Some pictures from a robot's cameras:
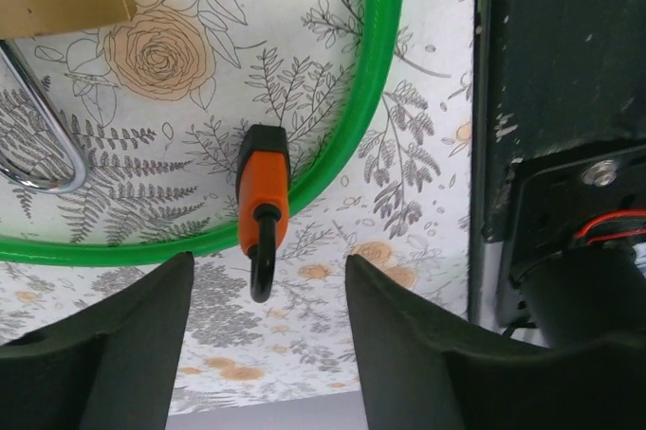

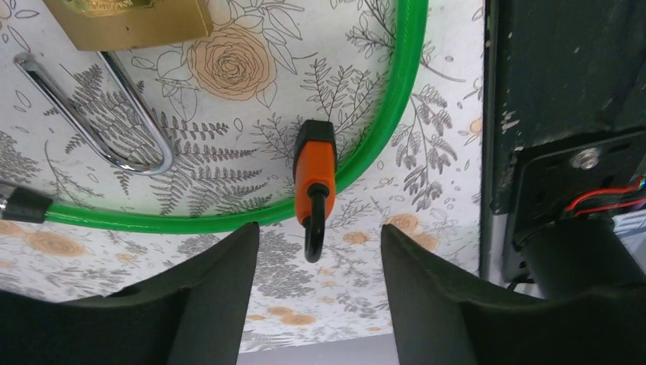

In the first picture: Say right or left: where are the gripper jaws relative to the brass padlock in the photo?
Right

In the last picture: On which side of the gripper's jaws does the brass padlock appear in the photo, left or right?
Left

